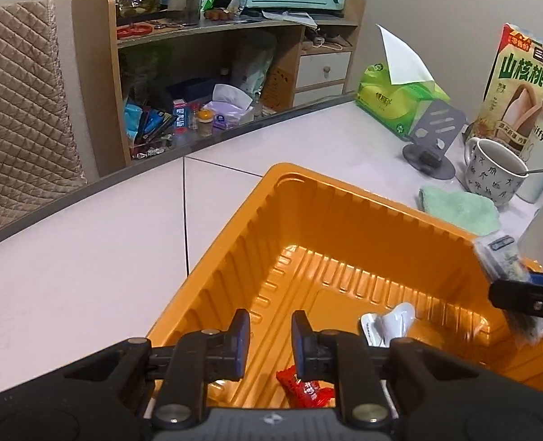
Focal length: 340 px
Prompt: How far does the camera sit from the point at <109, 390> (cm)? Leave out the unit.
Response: 6.1

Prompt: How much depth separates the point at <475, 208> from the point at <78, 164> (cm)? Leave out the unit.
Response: 47.9

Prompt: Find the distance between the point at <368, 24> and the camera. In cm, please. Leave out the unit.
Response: 105.6

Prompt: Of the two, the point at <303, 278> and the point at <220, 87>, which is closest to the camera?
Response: point at <303, 278>

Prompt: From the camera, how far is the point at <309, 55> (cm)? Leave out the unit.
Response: 102.4

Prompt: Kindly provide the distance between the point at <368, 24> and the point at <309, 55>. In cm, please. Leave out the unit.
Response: 29.2

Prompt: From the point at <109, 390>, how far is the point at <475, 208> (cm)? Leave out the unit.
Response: 40.7

